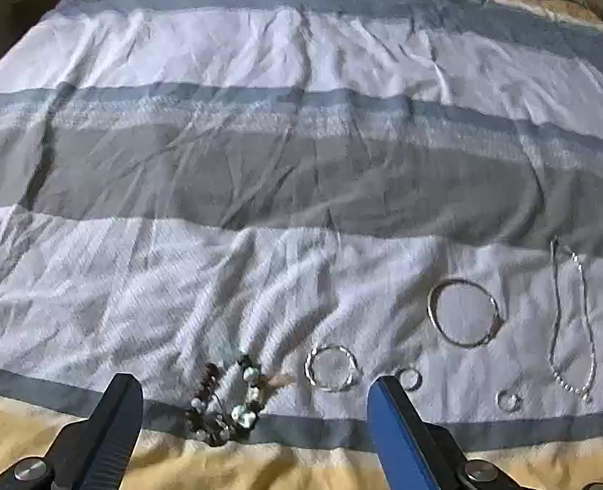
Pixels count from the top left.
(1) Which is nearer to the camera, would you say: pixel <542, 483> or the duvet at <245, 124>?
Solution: pixel <542, 483>
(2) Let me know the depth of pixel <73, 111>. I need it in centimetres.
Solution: 54.0
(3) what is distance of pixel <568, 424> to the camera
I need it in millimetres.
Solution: 304
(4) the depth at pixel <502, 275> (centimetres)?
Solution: 40.0
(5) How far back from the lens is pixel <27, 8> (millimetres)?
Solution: 1352
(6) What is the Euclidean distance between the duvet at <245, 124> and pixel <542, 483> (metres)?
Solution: 0.489
